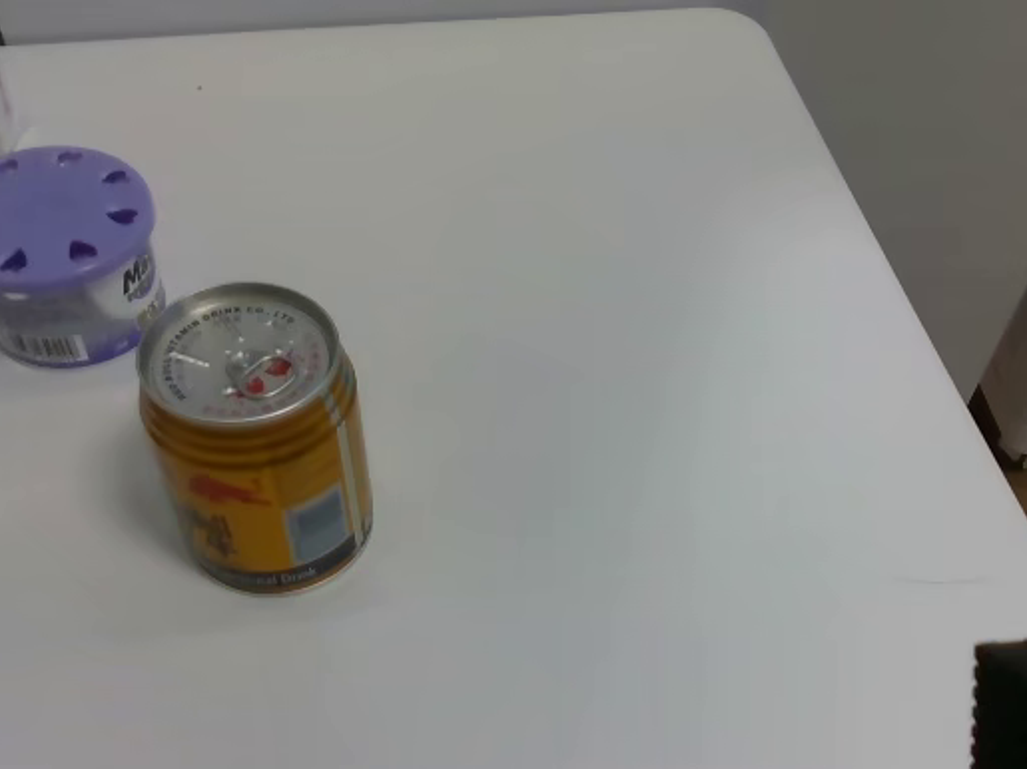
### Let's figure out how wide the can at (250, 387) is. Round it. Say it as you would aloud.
two inches

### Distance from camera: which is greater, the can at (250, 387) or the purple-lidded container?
the purple-lidded container

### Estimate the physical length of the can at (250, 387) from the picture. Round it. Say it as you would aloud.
four inches

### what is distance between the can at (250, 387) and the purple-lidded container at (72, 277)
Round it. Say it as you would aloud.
five inches

